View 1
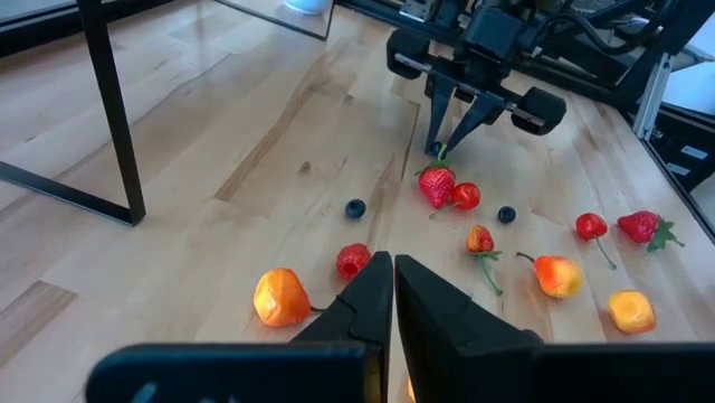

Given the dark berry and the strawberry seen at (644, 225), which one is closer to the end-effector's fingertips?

dark berry

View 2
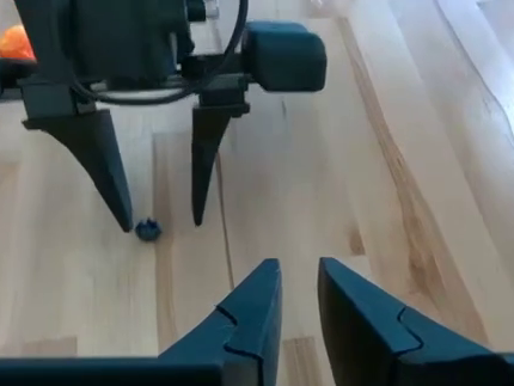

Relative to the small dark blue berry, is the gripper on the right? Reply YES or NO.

YES.

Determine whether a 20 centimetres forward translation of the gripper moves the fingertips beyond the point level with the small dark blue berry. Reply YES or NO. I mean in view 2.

YES.

